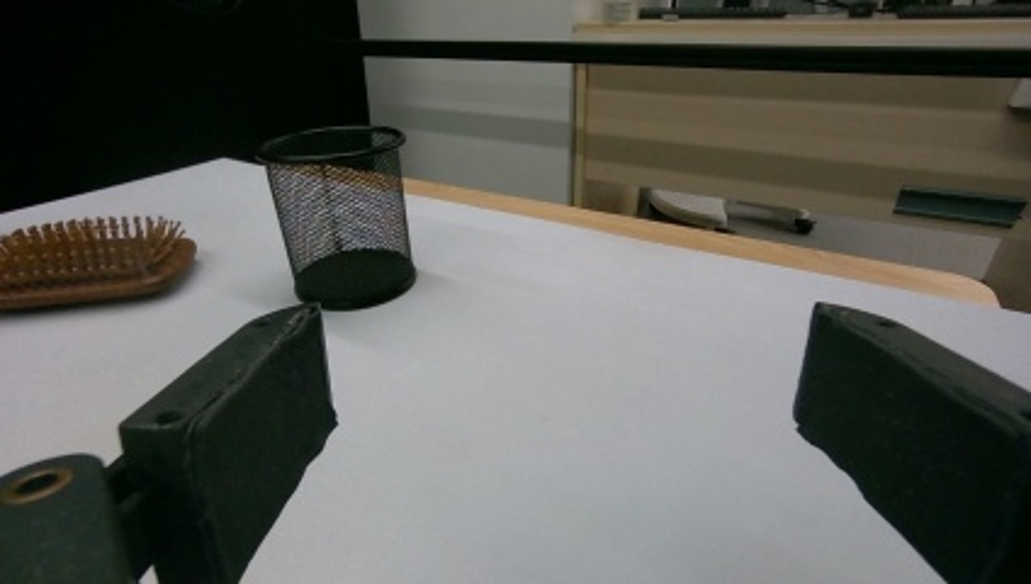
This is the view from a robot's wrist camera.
nearer item, the cup @ (331, 164) vs the hairbrush = The cup.
estimated width of the cup @ (331, 164) = 7.4 centimeters.
true distance the hairbrush @ (83, 261) to the cup @ (331, 164) = 20.2 centimeters.
